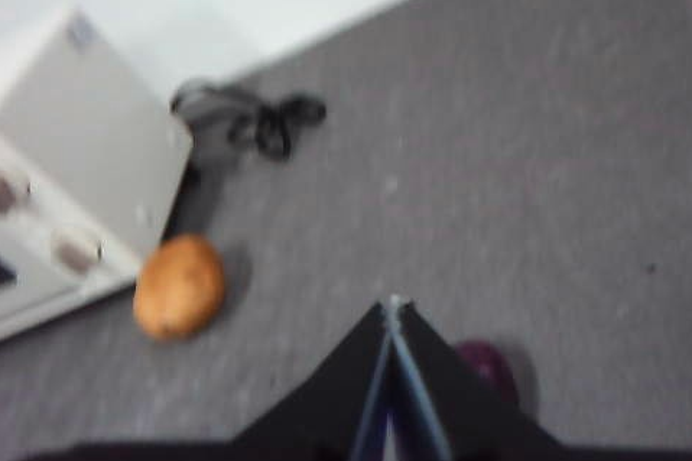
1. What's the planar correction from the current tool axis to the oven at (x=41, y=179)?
left 259 millimeters, down 92 millimeters
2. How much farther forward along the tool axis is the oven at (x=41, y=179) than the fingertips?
333 millimeters
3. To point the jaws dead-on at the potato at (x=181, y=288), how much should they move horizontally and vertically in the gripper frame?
left 155 millimeters, down 163 millimeters
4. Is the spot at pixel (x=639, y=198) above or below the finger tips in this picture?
above
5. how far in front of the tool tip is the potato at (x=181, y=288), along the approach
299 millimeters
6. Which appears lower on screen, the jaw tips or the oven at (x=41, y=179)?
the jaw tips
